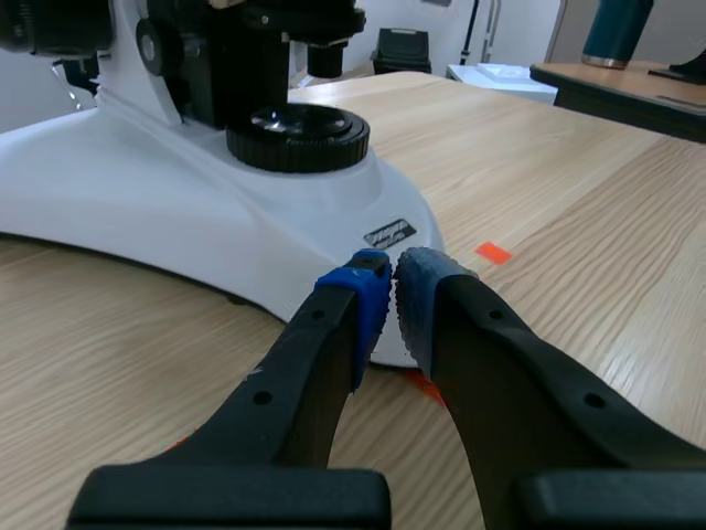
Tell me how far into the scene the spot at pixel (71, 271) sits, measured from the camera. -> 23.2cm
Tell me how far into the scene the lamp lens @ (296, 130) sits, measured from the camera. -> 18.1cm
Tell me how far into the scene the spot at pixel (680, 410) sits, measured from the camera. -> 18.6cm
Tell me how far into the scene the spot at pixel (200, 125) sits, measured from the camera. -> 21.6cm
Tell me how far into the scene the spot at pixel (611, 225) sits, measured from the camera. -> 32.2cm
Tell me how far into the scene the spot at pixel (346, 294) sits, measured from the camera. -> 12.9cm
